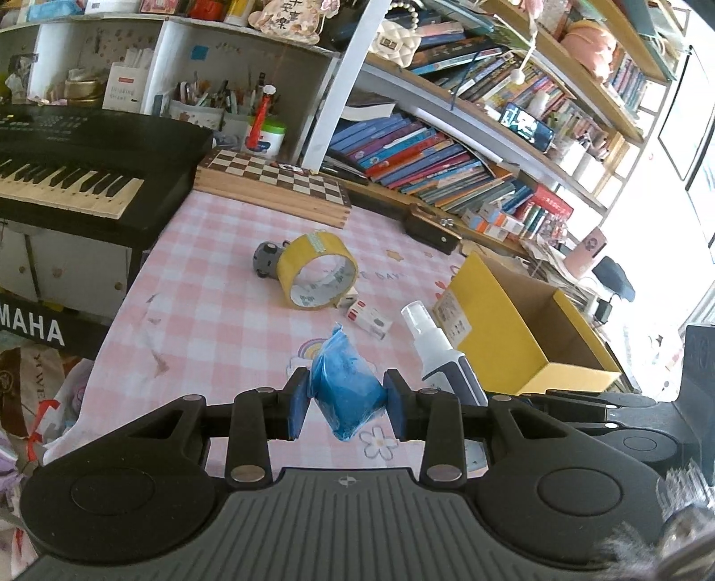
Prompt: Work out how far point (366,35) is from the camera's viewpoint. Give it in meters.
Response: 0.488 m

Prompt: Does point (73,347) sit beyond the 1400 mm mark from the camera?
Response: no

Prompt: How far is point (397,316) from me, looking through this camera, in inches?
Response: 18.1 in

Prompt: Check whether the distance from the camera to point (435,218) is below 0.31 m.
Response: no

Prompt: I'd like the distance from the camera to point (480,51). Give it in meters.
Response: 0.553 m

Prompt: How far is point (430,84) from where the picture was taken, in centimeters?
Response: 58.0 cm

